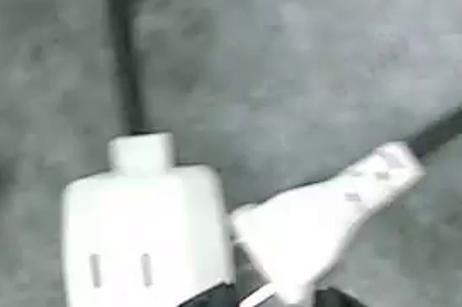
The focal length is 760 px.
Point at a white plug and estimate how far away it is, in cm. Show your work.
Pixel: (148, 248)
Edges: (64, 258), (228, 240)
Size in the image = √((228 − 64)² + (258 − 240)²) = 165 px
Real size ≈ 3.3 cm
Depth = focal length × real size ÷ size in the image = 760 × 3.3 ÷ 165 = 15.2 cm
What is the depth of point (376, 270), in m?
0.177
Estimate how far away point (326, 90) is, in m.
0.170
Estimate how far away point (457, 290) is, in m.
0.179
